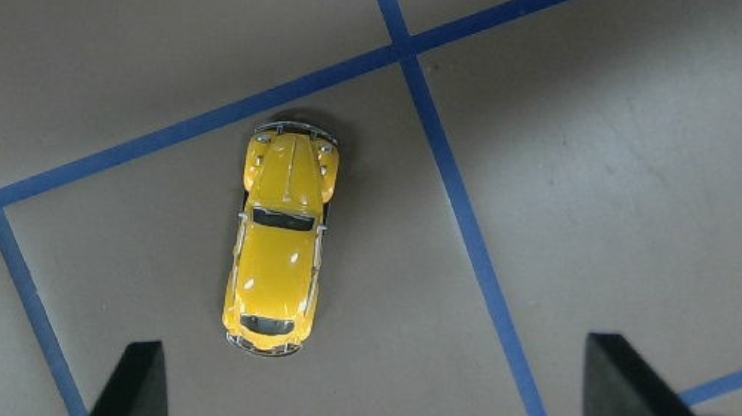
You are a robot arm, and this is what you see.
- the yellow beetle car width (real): 4.1 cm
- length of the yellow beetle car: 12.0 cm
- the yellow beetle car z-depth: 33.3 cm
